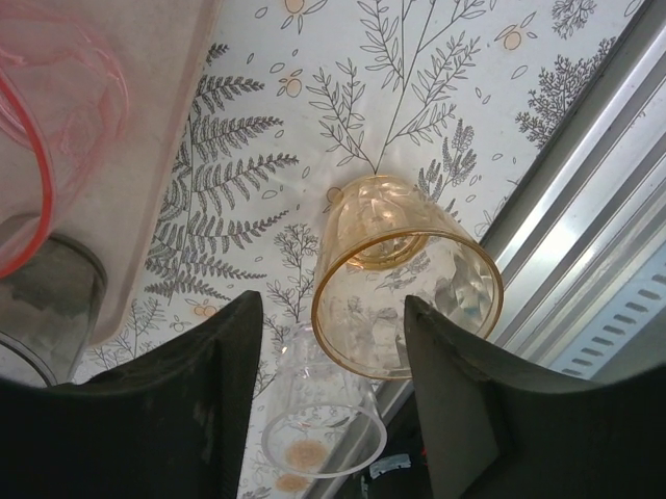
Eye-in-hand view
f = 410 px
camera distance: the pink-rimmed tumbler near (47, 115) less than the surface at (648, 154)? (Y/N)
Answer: Y
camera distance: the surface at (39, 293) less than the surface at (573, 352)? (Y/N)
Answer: Y
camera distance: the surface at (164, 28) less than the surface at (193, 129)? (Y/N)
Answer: Y
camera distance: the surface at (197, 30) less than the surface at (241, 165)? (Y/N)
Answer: Y
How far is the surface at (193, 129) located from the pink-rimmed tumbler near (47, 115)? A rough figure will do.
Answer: 6 cm
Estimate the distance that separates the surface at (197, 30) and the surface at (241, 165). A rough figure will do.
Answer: 6 cm
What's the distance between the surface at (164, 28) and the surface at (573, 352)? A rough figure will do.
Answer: 32 cm
